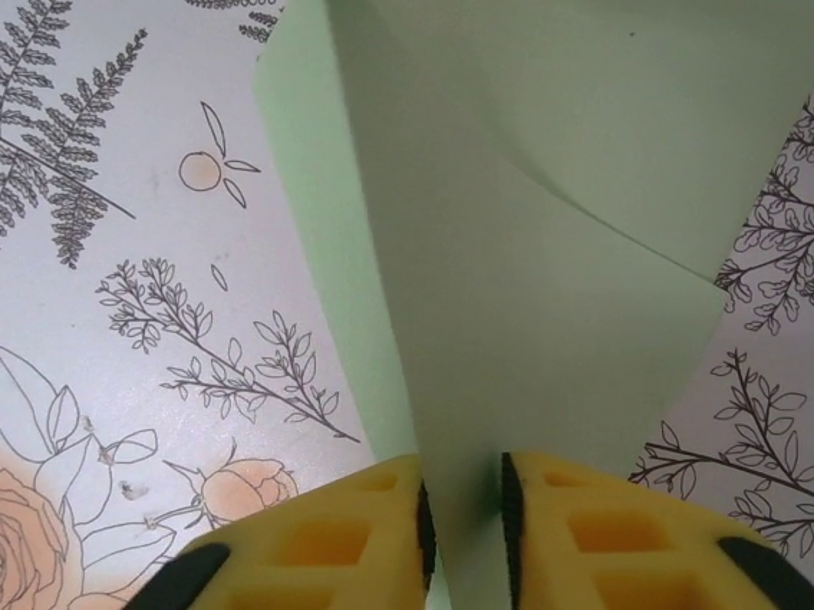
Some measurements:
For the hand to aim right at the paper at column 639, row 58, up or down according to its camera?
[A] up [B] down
A
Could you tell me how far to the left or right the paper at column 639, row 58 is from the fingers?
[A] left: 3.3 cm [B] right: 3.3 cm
B
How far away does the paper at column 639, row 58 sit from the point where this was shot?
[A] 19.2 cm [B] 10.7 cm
B
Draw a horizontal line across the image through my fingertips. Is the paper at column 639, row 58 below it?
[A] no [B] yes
A
